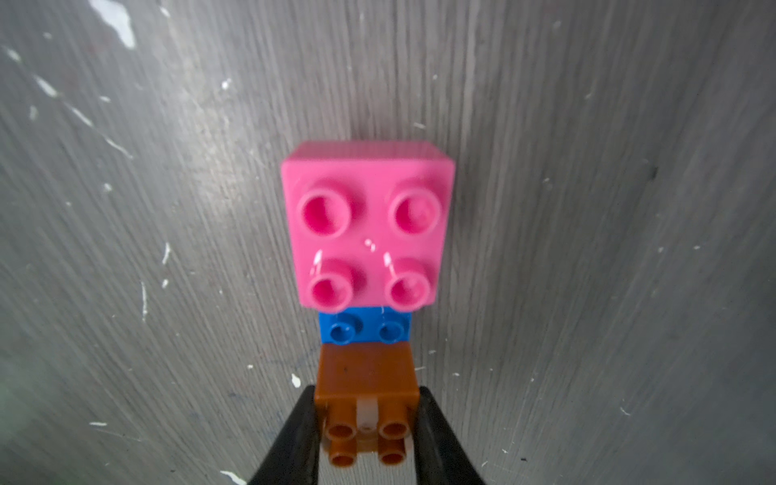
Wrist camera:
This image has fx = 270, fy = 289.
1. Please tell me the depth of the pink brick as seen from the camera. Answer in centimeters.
In camera coordinates, the pink brick has a depth of 5.9 centimetres.
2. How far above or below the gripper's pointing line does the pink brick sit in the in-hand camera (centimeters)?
To bring the jaws onto the pink brick vertically in the wrist view, the gripper should travel 6.2 centimetres up.
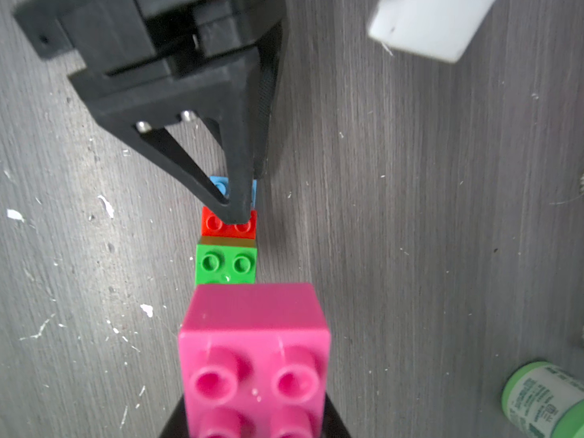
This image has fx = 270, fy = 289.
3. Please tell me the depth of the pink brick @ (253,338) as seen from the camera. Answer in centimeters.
In camera coordinates, the pink brick has a depth of 5.6 centimetres.
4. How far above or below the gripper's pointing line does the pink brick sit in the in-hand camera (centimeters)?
To bring the jaws onto the pink brick vertically in the wrist view, the gripper should travel 4.4 centimetres up.
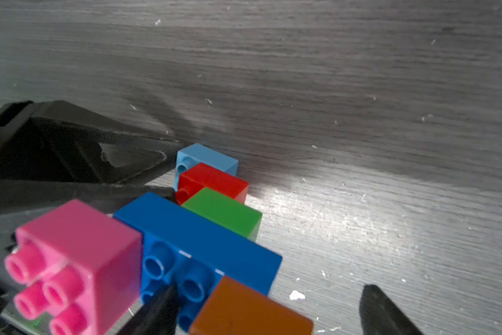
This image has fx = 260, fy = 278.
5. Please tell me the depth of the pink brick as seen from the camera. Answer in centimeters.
In camera coordinates, the pink brick has a depth of 7.9 centimetres.
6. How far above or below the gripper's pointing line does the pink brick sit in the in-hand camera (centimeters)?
To bring the jaws onto the pink brick vertically in the wrist view, the gripper should travel 2.4 centimetres up.
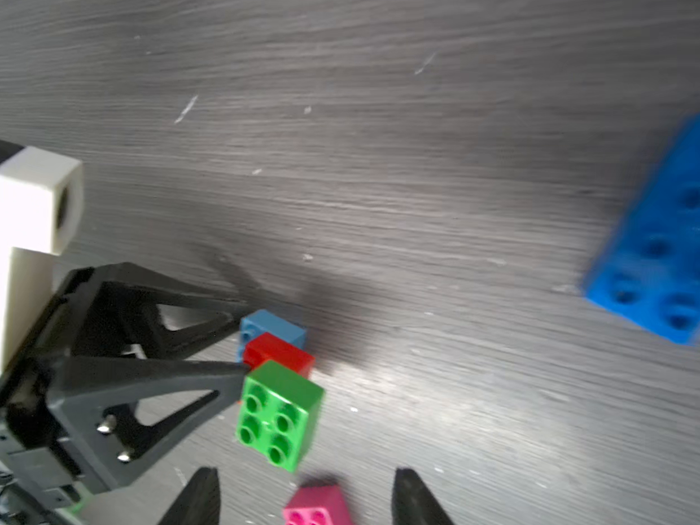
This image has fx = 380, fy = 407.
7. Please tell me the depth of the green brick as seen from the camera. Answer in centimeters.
In camera coordinates, the green brick has a depth of 16.0 centimetres.
